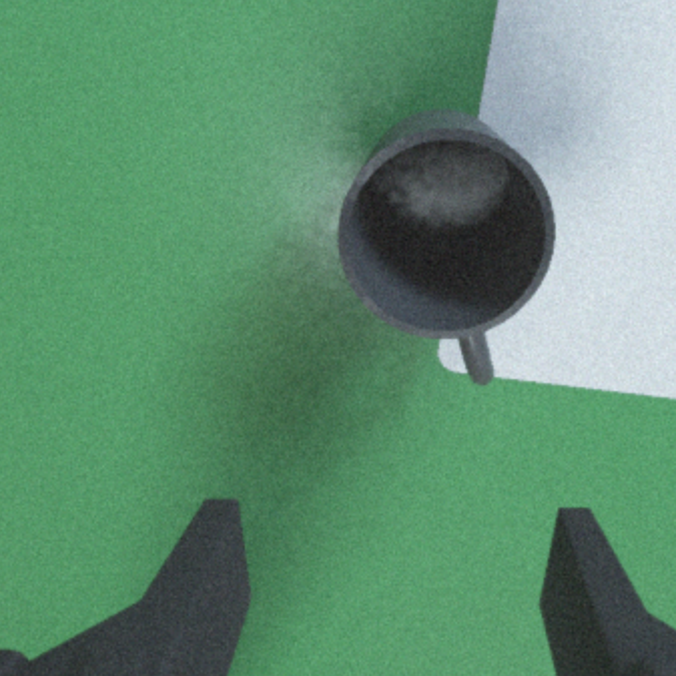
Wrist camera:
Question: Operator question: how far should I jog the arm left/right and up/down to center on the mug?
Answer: right by 2 centimetres, then up by 1 centimetre

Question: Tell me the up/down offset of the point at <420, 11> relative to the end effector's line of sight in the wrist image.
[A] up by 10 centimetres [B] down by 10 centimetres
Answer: A

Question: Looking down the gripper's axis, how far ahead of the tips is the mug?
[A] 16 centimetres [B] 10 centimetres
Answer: A

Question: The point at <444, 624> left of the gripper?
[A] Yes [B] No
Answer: B

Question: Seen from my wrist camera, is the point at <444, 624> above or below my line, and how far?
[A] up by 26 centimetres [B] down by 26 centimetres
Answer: B

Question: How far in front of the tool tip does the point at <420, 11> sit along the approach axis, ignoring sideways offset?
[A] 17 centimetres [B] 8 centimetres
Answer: A

